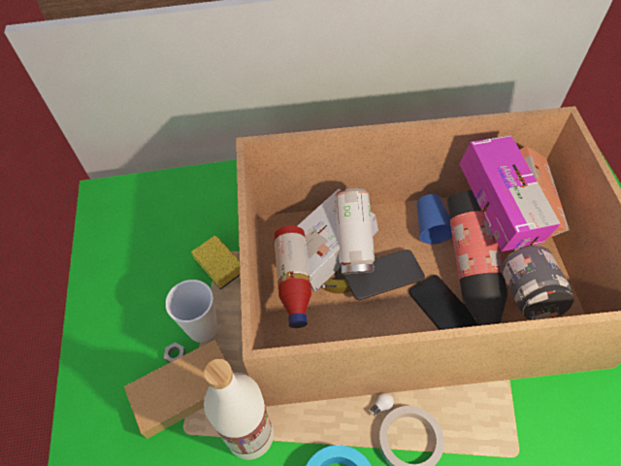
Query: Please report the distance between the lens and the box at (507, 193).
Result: I'd estimate 837 mm.
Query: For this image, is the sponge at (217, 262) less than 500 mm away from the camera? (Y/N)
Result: N.
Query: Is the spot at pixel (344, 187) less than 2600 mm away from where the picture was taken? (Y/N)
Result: Y.
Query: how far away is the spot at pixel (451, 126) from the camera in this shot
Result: About 922 mm.
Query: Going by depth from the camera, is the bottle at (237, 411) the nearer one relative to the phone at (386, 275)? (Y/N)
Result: Y.
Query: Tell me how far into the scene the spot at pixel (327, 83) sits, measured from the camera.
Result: 1129 mm, roughly.
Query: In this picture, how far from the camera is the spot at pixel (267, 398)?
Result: 834 mm or so.
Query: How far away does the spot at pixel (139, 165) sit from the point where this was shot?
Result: 1245 mm.
